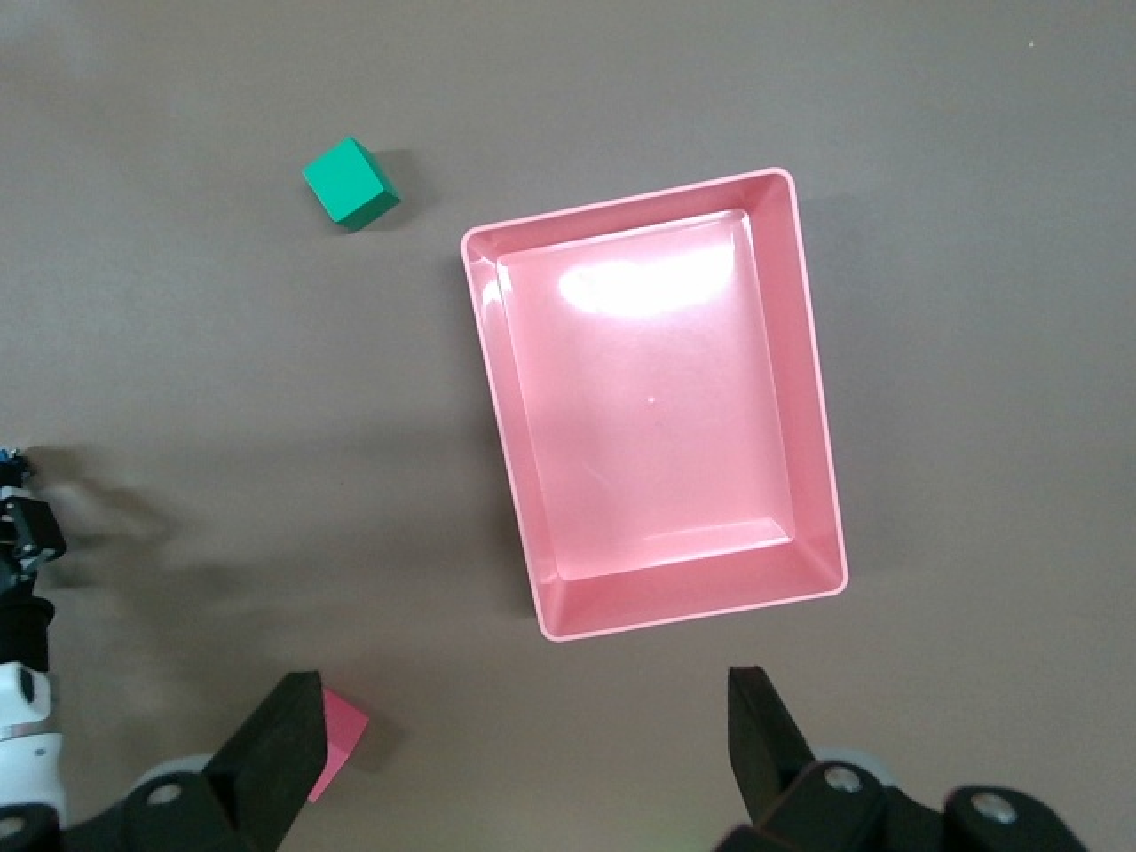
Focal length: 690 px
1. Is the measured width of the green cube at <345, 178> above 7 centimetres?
No
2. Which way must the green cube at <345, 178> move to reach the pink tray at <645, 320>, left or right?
Right
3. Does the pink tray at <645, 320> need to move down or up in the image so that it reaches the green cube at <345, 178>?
Up
